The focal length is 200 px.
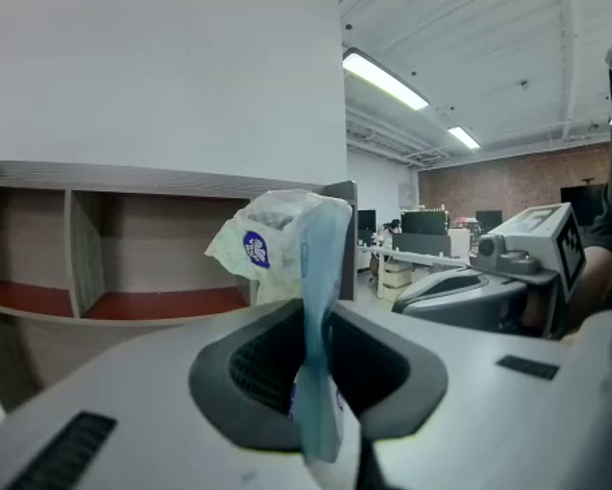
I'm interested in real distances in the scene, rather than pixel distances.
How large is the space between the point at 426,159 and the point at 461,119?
6.834ft

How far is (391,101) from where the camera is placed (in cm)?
234.2

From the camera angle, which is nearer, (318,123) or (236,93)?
(236,93)

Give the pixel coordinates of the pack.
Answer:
(283, 244)

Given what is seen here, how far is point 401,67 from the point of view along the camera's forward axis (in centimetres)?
161.1

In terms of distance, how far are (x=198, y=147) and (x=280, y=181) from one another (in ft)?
0.696

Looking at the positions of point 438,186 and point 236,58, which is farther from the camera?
point 438,186

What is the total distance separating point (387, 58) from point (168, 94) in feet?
7.673

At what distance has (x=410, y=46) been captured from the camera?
4.129 feet

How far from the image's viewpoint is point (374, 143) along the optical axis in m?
3.976

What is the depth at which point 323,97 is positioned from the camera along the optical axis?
53.6 cm

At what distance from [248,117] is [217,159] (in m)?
0.140

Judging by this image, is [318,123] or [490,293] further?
[318,123]

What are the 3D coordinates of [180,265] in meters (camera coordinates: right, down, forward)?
(-0.273, 0.053, 0.410)

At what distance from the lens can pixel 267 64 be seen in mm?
427

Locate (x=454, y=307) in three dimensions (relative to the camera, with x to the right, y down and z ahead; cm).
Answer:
(10.4, 4.8, 12.4)

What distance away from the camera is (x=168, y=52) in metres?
0.298

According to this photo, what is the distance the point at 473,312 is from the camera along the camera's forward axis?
0.403ft
